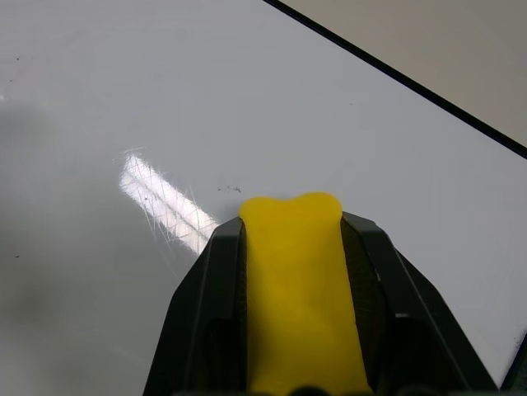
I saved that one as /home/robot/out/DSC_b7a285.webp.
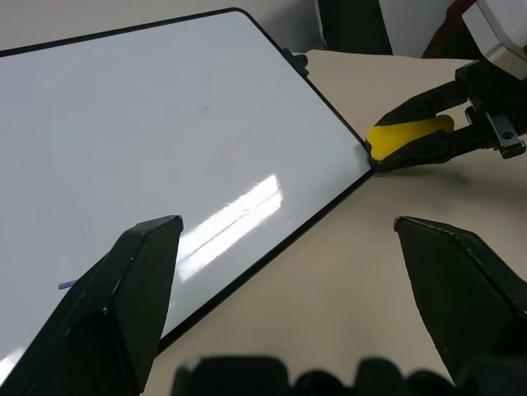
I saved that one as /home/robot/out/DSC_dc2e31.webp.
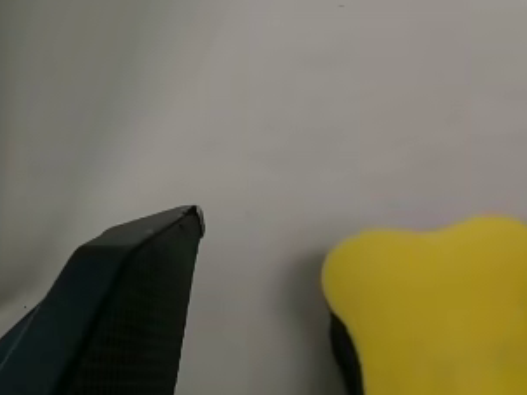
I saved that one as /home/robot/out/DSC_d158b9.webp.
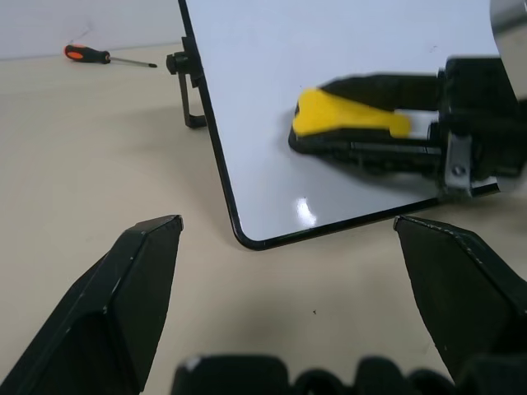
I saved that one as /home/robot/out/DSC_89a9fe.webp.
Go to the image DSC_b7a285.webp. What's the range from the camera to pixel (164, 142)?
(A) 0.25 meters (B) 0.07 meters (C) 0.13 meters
(C) 0.13 meters
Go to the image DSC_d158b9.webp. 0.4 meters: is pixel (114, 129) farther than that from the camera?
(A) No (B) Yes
(A) No
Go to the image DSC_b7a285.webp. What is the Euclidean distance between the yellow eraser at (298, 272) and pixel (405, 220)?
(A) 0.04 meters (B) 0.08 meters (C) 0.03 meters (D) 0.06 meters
(D) 0.06 meters
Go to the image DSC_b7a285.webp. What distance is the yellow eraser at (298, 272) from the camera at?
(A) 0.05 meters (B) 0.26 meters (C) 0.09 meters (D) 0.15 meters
(C) 0.09 meters
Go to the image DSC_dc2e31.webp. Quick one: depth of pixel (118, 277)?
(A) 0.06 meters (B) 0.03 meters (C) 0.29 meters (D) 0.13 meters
(A) 0.06 meters
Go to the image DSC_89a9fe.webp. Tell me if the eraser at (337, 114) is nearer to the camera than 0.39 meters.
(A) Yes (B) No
(A) Yes
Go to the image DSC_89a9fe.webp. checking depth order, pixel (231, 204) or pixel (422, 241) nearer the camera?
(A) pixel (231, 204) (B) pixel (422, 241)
(B) pixel (422, 241)
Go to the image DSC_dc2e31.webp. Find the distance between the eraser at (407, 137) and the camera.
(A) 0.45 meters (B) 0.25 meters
(B) 0.25 meters
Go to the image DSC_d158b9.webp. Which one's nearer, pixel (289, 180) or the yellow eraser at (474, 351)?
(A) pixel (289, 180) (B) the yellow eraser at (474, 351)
(B) the yellow eraser at (474, 351)
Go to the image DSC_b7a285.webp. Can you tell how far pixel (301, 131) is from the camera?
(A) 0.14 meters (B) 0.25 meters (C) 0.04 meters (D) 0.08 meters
(A) 0.14 meters
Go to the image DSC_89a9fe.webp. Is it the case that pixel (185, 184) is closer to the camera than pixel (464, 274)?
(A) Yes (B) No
(B) No
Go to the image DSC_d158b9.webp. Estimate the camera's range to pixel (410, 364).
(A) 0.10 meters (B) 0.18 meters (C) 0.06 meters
(A) 0.10 meters
